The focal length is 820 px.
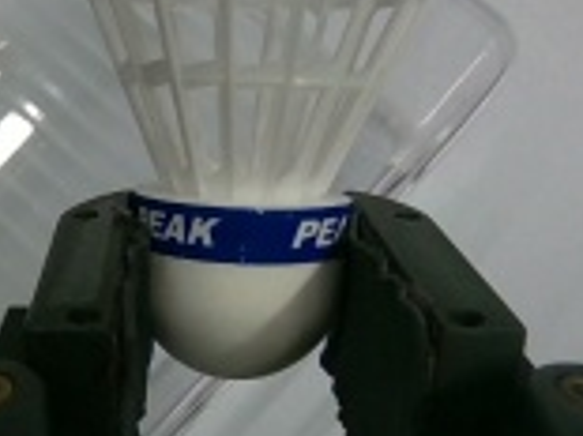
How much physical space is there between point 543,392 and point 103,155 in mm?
207

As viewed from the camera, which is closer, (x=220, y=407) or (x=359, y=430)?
(x=359, y=430)

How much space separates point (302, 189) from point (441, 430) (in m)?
0.031

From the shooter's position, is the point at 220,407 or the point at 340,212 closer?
the point at 340,212

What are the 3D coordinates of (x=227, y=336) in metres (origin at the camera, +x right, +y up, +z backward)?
(-0.008, -0.014, -0.094)

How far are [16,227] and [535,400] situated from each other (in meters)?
0.210

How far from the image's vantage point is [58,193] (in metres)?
0.257

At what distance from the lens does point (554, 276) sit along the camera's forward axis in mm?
276

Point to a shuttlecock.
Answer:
(250, 92)

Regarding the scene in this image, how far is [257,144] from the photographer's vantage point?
0.089 metres

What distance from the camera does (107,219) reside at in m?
0.097

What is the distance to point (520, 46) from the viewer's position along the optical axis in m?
0.291

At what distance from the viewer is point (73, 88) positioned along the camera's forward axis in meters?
0.265

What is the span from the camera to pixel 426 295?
0.083 meters

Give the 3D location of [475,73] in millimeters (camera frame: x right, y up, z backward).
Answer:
(60, 48, -286)

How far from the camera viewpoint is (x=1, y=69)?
26.2 cm

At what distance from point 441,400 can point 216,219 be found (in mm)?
31
